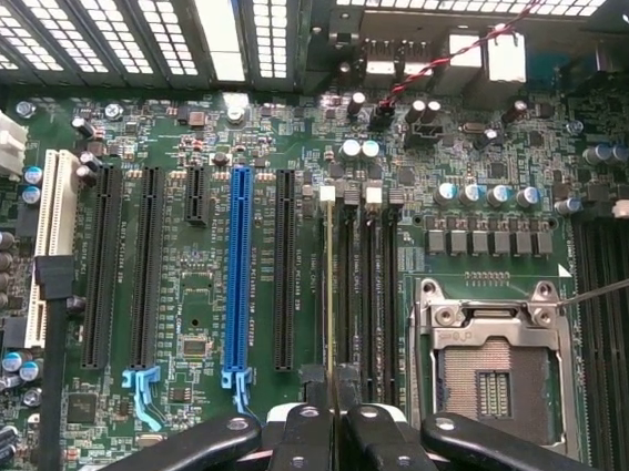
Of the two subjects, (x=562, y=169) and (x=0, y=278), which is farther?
(x=562, y=169)

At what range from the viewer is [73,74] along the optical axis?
19.9 cm

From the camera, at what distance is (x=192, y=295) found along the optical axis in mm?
198

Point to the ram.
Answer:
(328, 294)

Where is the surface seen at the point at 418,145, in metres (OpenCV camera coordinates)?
(0.051, -0.044, 0.215)

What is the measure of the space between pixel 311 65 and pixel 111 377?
17.3 cm

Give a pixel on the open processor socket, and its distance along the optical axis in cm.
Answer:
[496,375], 19.7 cm

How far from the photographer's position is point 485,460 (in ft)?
0.304

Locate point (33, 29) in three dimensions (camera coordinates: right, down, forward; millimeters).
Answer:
(-109, -80, 166)

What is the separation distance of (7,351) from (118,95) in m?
0.127

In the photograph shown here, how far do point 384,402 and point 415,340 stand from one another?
0.033 m

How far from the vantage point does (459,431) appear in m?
0.101

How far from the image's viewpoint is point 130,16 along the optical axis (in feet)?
0.520

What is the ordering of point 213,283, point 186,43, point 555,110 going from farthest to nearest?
point 555,110 > point 213,283 > point 186,43

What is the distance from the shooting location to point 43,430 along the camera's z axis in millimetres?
177

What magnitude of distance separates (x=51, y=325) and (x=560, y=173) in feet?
0.798

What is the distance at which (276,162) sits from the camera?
0.210m

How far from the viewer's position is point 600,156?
0.705ft
